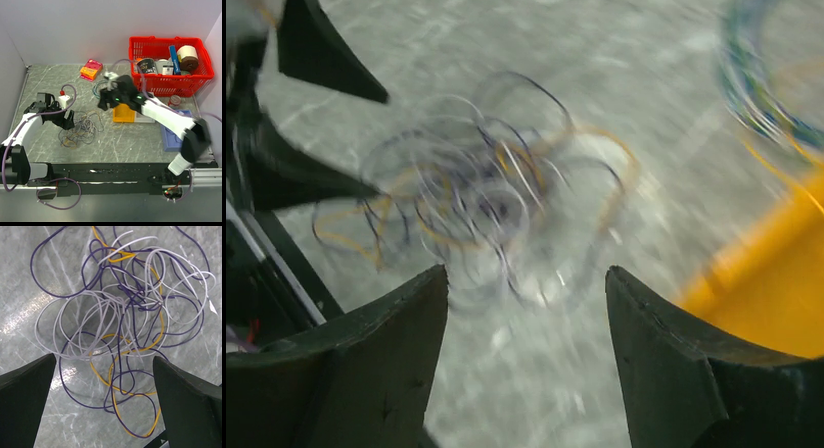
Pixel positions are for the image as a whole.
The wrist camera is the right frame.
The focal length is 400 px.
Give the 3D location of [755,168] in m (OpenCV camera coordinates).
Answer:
(0.176, -0.042, 0.298)

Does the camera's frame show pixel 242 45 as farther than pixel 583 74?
No

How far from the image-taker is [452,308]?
15.03 inches

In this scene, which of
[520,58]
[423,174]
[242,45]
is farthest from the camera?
[423,174]

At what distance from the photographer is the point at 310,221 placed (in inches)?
17.93

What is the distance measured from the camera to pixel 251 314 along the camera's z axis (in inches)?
17.81

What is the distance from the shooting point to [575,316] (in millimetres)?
339

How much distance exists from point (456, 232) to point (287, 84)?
295 mm

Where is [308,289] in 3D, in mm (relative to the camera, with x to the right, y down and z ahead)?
(-239, 72, 450)

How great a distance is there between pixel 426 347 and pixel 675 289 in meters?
0.241

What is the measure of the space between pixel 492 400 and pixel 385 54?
0.369m

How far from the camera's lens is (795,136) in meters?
0.286

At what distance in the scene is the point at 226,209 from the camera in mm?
502

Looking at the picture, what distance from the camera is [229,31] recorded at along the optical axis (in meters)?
0.193

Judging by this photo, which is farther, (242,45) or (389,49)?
(389,49)

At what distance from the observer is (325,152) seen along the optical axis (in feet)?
1.494

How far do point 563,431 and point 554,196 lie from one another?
20.0 cm
